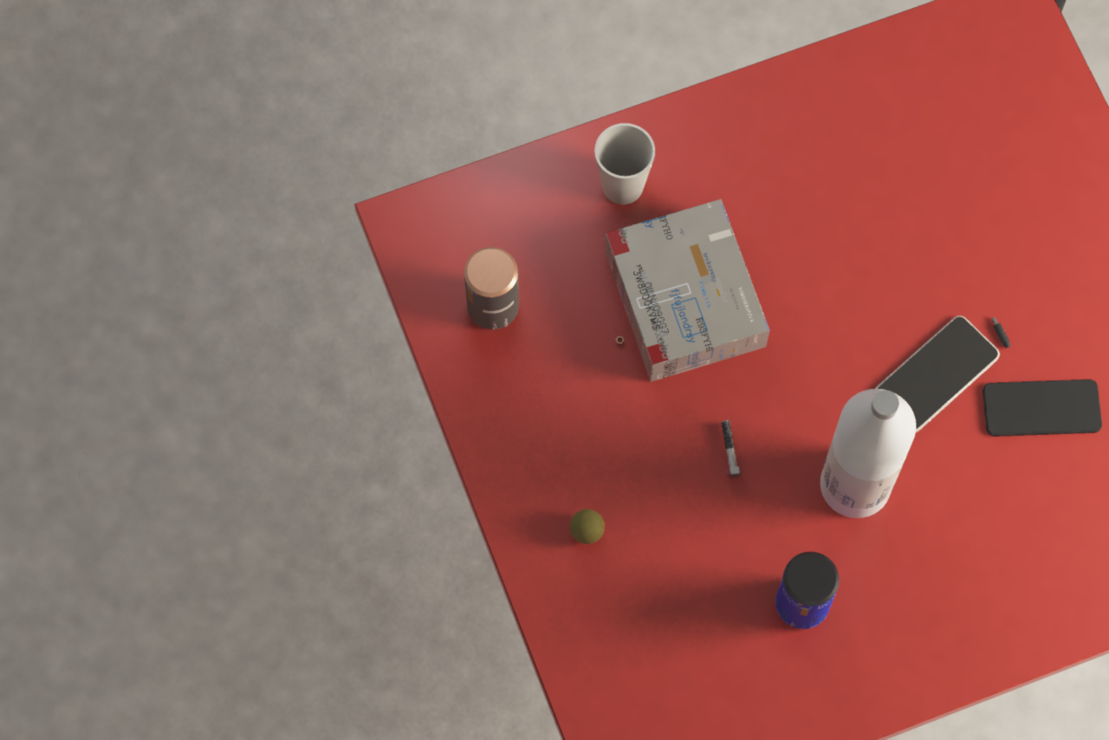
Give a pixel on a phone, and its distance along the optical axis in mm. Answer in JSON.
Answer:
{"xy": [941, 369], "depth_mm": 3264}

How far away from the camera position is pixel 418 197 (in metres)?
3.352

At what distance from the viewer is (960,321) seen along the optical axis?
3286 millimetres

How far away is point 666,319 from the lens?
3.230 meters

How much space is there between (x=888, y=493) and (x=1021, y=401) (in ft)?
0.749

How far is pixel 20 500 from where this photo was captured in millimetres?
4149

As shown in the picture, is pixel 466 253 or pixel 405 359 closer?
pixel 466 253

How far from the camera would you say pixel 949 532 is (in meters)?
3.202

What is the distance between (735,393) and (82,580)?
1.320 m

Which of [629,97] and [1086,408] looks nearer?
[1086,408]

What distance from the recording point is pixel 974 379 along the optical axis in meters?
3.261

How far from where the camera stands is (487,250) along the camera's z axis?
3195 millimetres

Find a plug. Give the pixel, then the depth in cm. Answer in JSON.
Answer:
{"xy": [1001, 333], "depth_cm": 327.9}

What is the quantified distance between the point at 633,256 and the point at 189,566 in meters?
1.180

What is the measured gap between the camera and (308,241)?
14.103 ft

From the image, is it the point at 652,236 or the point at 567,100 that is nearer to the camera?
the point at 652,236

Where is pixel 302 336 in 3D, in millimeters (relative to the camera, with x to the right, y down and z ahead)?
(-410, -54, 4242)

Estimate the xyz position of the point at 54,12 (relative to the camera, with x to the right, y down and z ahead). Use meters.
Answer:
(-0.854, -0.610, 4.440)

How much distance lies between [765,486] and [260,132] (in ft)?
4.835
